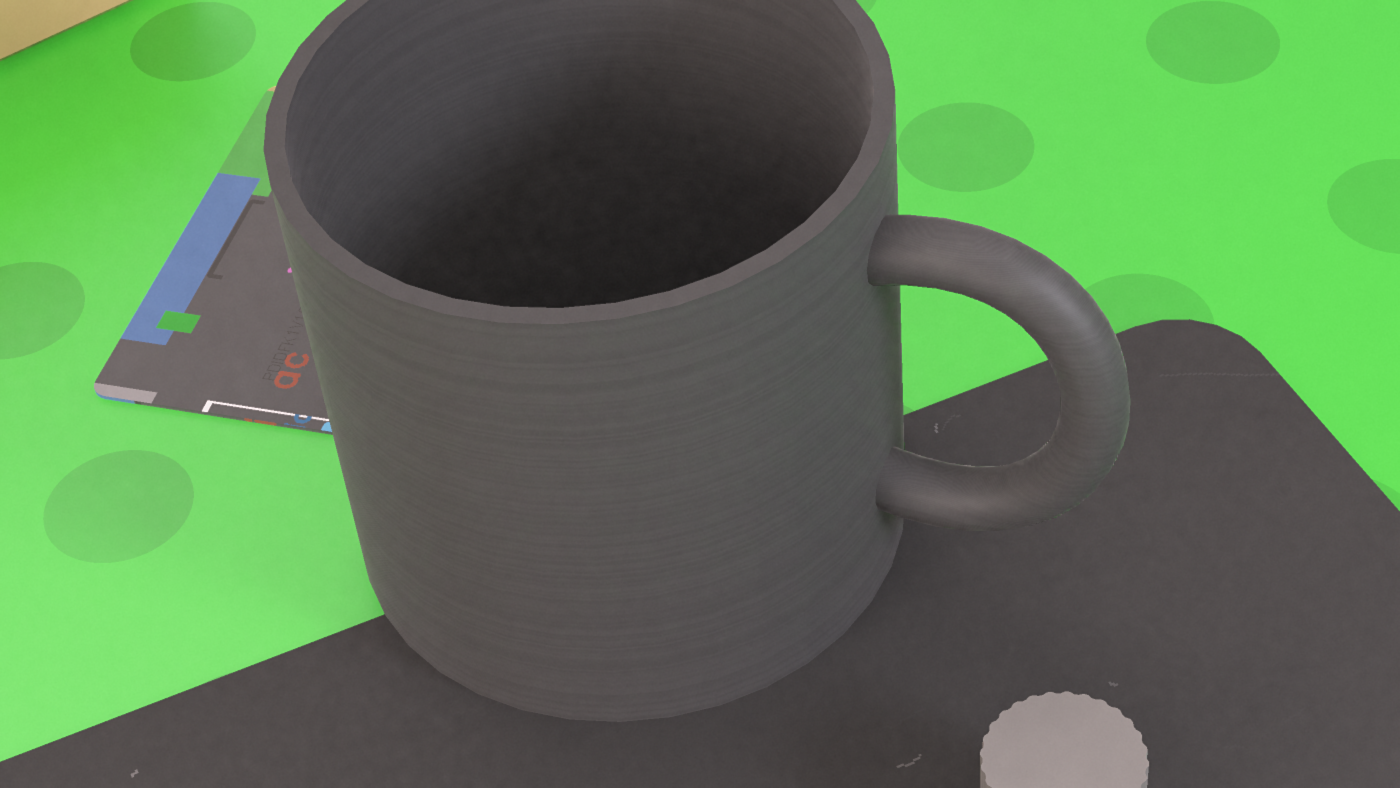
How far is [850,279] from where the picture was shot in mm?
367

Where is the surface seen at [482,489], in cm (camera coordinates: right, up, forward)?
(-3.0, -1.3, 37.3)

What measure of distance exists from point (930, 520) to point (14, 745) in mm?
146

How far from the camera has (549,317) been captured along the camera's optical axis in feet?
1.137

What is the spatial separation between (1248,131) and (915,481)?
128 mm

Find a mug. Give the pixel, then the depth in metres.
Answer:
(660, 421), 0.361 metres

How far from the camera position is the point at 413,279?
0.435 meters

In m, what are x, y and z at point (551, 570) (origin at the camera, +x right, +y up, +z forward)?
(-0.021, -0.025, 0.382)

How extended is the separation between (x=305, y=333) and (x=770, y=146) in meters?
0.097

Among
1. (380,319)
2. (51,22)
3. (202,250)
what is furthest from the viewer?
(51,22)

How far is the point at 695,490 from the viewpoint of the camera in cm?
37.2

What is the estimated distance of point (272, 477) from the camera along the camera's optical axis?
449mm

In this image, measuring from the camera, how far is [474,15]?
1.352 feet

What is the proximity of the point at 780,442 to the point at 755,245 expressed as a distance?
77mm

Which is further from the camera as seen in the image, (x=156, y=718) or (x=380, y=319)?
(x=156, y=718)

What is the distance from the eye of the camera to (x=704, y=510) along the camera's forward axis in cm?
37.6

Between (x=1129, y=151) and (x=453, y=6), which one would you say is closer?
(x=453, y=6)

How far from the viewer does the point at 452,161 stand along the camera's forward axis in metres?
0.428
